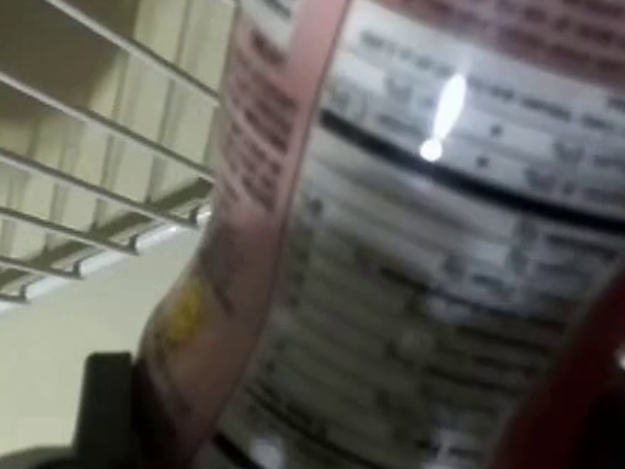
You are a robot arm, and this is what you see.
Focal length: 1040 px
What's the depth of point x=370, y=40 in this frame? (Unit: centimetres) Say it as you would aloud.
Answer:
ten centimetres
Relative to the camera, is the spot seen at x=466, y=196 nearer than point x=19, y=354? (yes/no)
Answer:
yes
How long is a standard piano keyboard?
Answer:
A standard 88-key piano keyboard is about 1.2 metres long.
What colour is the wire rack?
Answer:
The wire rack is white or light grey.
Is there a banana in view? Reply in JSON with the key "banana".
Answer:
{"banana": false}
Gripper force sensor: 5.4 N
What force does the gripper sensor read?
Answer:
5.4 N
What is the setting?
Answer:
It looks like the inside of a fridge or a similar cabinet, with a wire rack.
